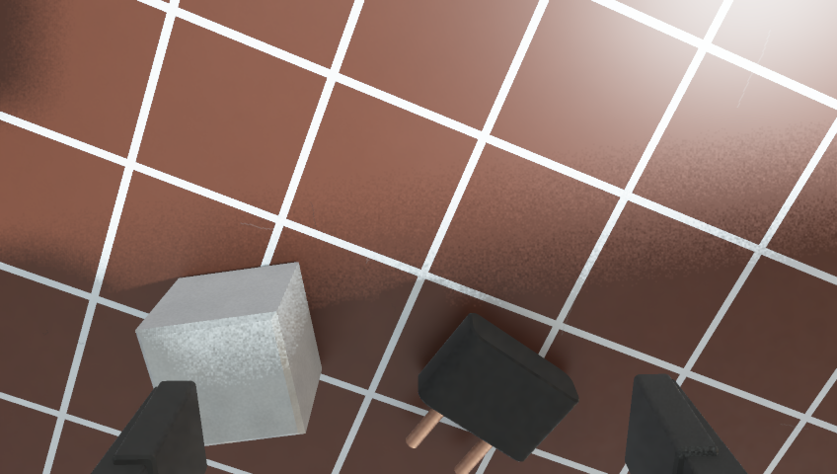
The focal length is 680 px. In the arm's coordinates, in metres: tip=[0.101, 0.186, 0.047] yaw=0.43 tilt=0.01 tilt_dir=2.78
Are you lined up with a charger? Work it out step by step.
Charger: at (493, 392)
Spot straight below the gripper: (416, 272)
Gap right in the picture ≈ 0.022 m
Gap up in the picture ≈ -0.031 m
Picture right, in the arm's axes = (cos(yaw), sin(yaw)) = (cos(0.43), sin(0.43)) = (0.909, 0.417)
Picture up, in the arm's axes = (-sin(yaw), cos(yaw)) = (-0.417, 0.909)
Move = gap right · picture right + gap up · picture up = 0.022 · (0.909, 0.417) + (-0.031) · (-0.417, 0.909) = (0.033, -0.019) m
Goal = tip + move = (0.101, 0.186) + (0.033, -0.019) = (0.134, 0.167) m
Distance to move = √(0.033² + (-0.019)²) = 0.038 m
Lined up (within 0.02 m)? 0.038 ≥ 0.02, so no
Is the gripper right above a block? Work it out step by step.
Block: at (238, 351)
Spot straight below the gripper: (416, 272)
Gap right in the picture ≈ -0.045 m
Gap up in the picture ≈ -0.006 m
Picture right, in the arm's axes = (cos(yaw), sin(yaw)) = (cos(0.43), sin(0.43)) = (0.909, 0.417)
Picture up, in the arm's axes = (-sin(yaw), cos(yaw)) = (-0.417, 0.909)
Move = gap right · picture right + gap up · picture up = -0.045 · (0.909, 0.417) + (-0.006) · (-0.417, 0.909) = (-0.038, -0.024) m
Goal = tip + move = (0.101, 0.186) + (-0.038, -0.024) = (0.063, 0.162) m
Distance to move = √((-0.038)² + (-0.024)²) = 0.045 m
Lined up (within 0.02 m)? 0.045 ≥ 0.02, so no
